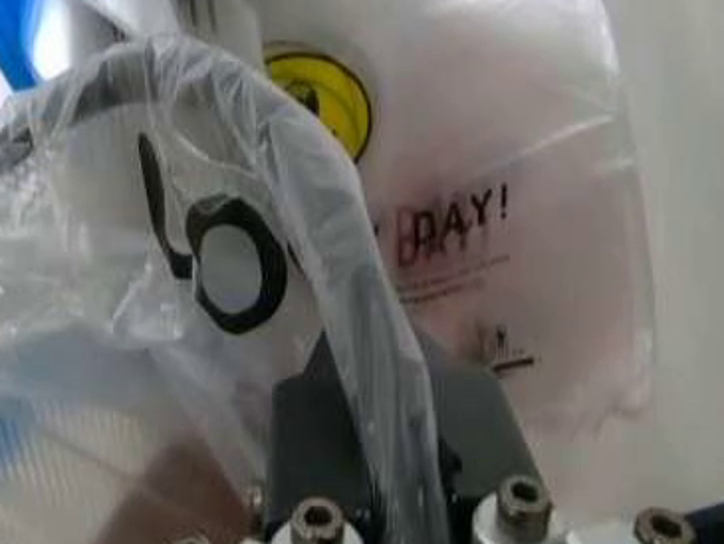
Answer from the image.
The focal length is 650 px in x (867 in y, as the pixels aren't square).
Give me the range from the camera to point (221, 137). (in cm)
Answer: 13.1 centimeters.
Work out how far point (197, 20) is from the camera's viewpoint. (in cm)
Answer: 25.9 centimeters.
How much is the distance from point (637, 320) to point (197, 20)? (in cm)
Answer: 23.9 centimeters.
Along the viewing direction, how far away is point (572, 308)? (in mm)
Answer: 344 millimeters.
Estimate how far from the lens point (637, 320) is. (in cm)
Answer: 33.9 centimeters.
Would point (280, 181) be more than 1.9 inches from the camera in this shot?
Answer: Yes.
